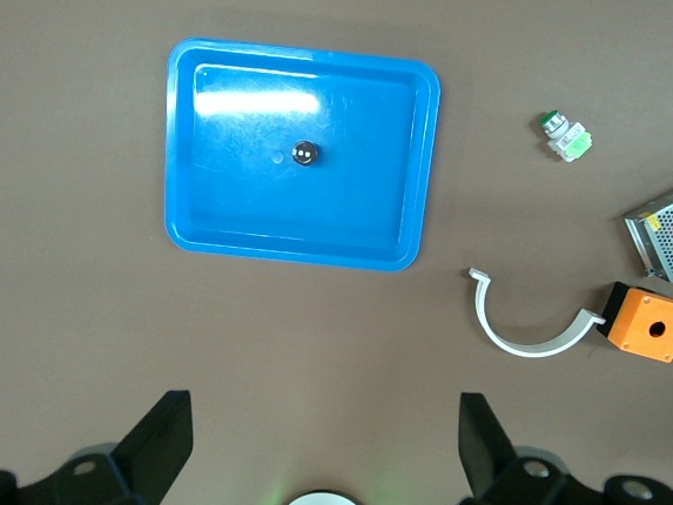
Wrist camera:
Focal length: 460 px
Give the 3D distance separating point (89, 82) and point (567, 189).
About 0.639 m

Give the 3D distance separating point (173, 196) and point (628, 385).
About 0.699 m

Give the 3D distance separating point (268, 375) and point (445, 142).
About 0.413 m

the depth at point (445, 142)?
About 0.586 m

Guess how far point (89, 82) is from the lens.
About 0.589 m

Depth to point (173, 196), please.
About 0.596 m

